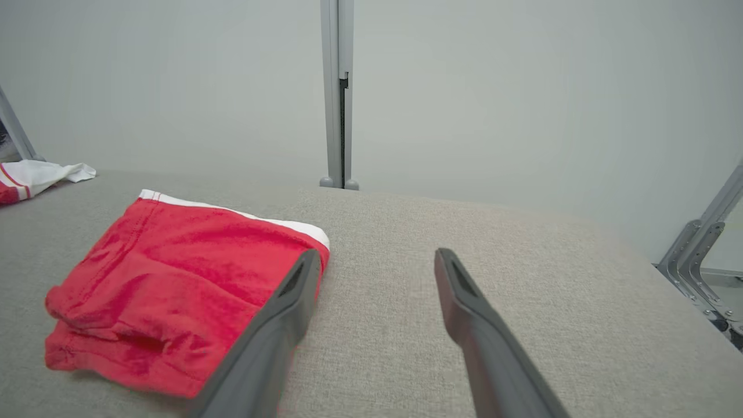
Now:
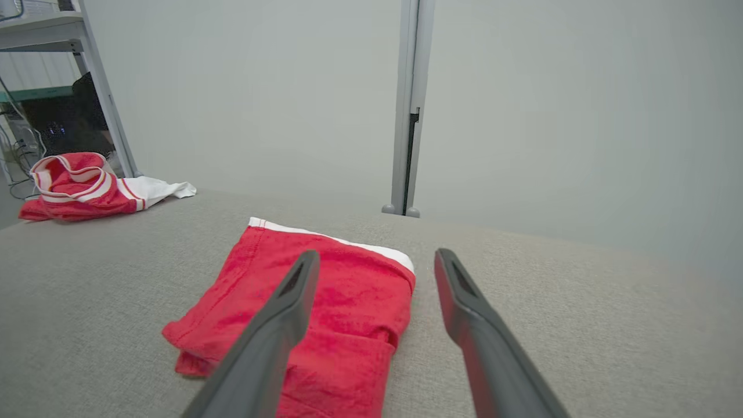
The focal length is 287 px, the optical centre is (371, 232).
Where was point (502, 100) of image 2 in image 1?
[431, 65]
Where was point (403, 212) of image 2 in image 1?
[341, 185]
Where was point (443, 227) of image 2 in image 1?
[370, 197]
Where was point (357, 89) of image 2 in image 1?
[280, 52]
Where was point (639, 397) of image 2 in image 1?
[536, 346]
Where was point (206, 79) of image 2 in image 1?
[104, 42]
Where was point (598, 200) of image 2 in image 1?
[523, 164]
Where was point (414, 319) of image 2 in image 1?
[327, 292]
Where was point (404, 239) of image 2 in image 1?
[327, 211]
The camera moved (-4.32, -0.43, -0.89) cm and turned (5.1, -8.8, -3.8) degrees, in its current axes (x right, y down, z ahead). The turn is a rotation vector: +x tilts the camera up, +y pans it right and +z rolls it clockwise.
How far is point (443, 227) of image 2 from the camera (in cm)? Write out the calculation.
In image 1: (370, 197)
Lens distortion: small
With the camera's turn undone = (370, 197) rotated by (-5.1, 8.8, 3.8) degrees = (416, 224)
Shift in x = 416 − 443 = -27 px
Pixels from centre = 416 − 371 = 45 px
Depth = (focal length × move right − pixels from centre × move ahead) ÷ shift = (287 × (-4.32) − 45 × (-0.89)) ÷ (-27) = (-1239.84 − (-40.05)) ÷ (-27) = -1199.79 ÷ (-27) = 44.4 cm
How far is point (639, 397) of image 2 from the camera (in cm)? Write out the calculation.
In image 1: (536, 346)
Lens distortion: too large to triangulate
Estimated depth ≈ 20.1 cm
